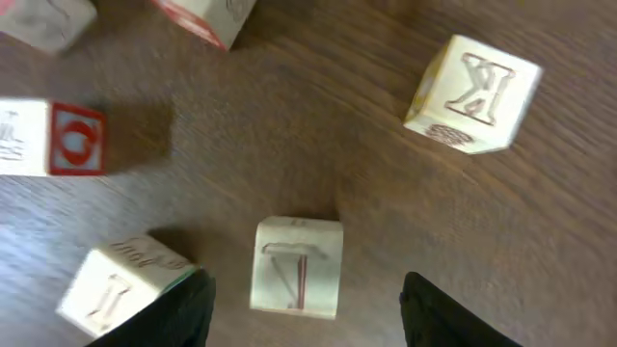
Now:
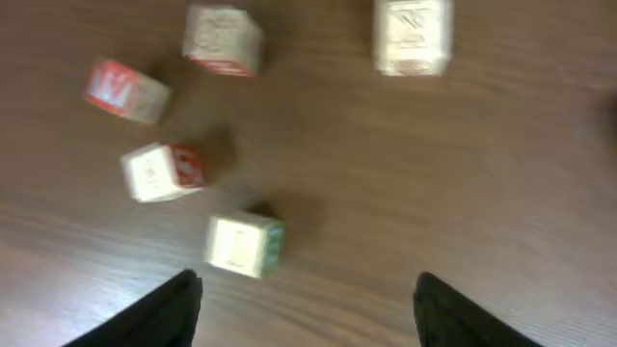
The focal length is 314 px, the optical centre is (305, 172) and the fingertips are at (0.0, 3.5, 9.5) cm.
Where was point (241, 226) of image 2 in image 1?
[122, 270]
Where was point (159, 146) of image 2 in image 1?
[37, 98]
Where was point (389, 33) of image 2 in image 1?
[442, 79]
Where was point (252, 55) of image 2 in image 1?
[235, 19]
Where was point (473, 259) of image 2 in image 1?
out of view
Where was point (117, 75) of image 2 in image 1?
out of view
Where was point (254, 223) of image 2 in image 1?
[147, 268]
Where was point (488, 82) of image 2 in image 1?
[525, 189]
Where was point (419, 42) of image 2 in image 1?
[481, 113]
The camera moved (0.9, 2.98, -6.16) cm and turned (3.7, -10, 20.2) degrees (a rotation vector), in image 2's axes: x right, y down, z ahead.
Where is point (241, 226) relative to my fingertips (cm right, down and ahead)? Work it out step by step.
Same point in image 1: (122, 270)
Lens distortion: small
Corrected for the turn = (122, 270) rotated by (-3.7, 10, -20.2) degrees = (229, 330)
Parallax in y = 330 − 226 = 104 px
Pixels from centre = 330 − 172 = 158 px
Depth = (focal length × move down − pixels from centre × move ahead) ÷ parallax = (314 × 2.98 − 158 × (-6.16)) ÷ 104 = (935.72 − (-973.28)) ÷ 104 = 1909 ÷ 104 = 18.4 cm
Right of the camera = (x − centre x) × depth ÷ focal length = (241 − 305) × 18.4 ÷ 314 = -3.8 cm
Down from the camera = (y − centre y) × depth ÷ focal length = (226 − 172) × 18.4 ÷ 314 = 3.2 cm
Offset = (right, down, depth) − fingertips = (-3.8, 3.2, 18.4) − (0.0, 3.5, 9.5) = (-3.8, -0.3, 8.9) cm
Between the fingers? no
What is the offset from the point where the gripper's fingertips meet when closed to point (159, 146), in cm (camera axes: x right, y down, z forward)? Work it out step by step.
Same point in image 1: (37, 98)
Lens distortion: small
Corrected for the turn = (37, 98) rotated by (-3.7, 10, -20.2) degrees = (116, 202)
Parallax in y = 202 − 146 = 56 px
Pixels from centre = 202 − 172 = 30 px
Depth = (focal length × move down − pixels from centre × move ahead) ÷ parallax = (314 × 2.98 − 30 × (-6.16)) ÷ 56 = (935.72 − (-184.8)) ÷ 56 = 1120.52 ÷ 56 = 20.0 cm
Right of the camera = (x − centre x) × depth ÷ focal length = (159 − 305) × 20.0 ÷ 314 = -9.3 cm
Down from the camera = (y − centre y) × depth ÷ focal length = (146 − 172) × 20.0 ÷ 314 = -1.7 cm
Offset = (right, down, depth) − fingertips = (-9.3, -1.7, 20.0) − (0.0, 3.5, 9.5) = (-9.3, -5.2, 10.5) cm
Between the fingers? no
